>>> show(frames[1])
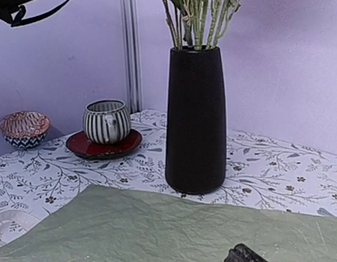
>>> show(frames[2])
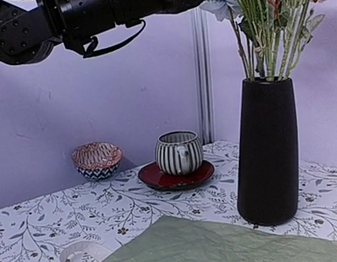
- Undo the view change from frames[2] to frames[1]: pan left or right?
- left
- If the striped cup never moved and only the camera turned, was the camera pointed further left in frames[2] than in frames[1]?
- yes
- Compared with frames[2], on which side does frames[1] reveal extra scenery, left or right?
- right
